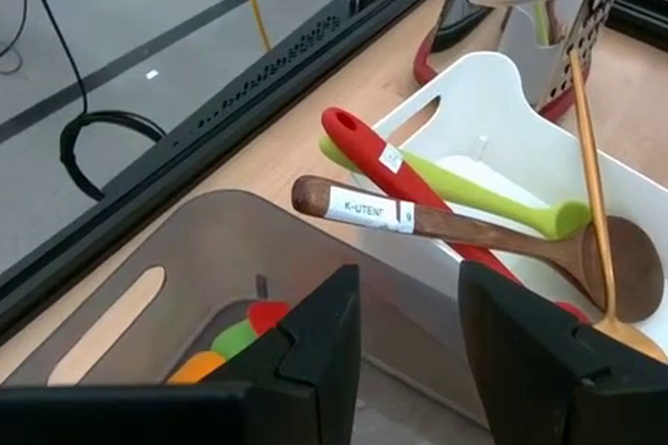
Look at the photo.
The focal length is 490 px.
<question>Which way would a fan aimed from the wooden spoon @ (571, 254) at the red spatula @ (368, 151) push the air, left or right as seen by the camera?</question>
<answer>Left</answer>
<question>Which vertical edge of the picture, right or left, is nearest to the green spoon @ (558, 220)?</question>
<answer>Right</answer>
